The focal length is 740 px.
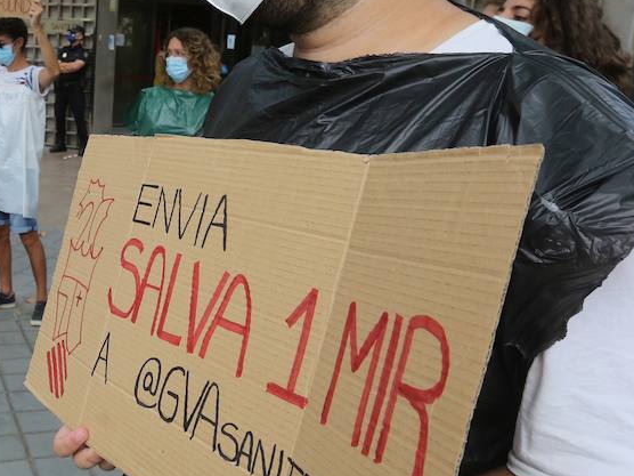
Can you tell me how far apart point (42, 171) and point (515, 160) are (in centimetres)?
1061

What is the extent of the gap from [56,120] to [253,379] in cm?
1197

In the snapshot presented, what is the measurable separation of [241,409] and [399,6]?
0.62 m

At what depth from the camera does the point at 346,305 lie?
2.78 ft

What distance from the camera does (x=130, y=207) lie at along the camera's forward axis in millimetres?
1187

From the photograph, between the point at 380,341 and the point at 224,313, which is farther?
the point at 224,313

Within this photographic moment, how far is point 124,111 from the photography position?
13765mm

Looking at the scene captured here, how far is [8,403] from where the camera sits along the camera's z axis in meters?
3.81

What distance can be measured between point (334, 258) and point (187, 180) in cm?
32

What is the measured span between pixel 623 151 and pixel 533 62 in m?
0.16

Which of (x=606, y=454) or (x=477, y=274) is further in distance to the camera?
(x=606, y=454)

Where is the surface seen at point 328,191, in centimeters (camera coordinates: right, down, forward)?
(1, -5, 89)

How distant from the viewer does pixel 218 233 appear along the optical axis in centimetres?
102

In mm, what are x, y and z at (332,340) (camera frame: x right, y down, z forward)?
(11, 114, 855)

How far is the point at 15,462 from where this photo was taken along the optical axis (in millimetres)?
3271

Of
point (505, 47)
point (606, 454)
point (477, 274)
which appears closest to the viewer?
point (477, 274)

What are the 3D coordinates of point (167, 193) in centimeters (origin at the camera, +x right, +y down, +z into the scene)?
(-23, -7, 112)

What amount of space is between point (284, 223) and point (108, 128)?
500 inches

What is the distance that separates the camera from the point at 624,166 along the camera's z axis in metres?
0.85

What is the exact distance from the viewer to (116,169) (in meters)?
1.25

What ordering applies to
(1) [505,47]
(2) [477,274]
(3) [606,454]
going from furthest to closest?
(1) [505,47] > (3) [606,454] > (2) [477,274]

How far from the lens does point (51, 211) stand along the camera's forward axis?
789 cm
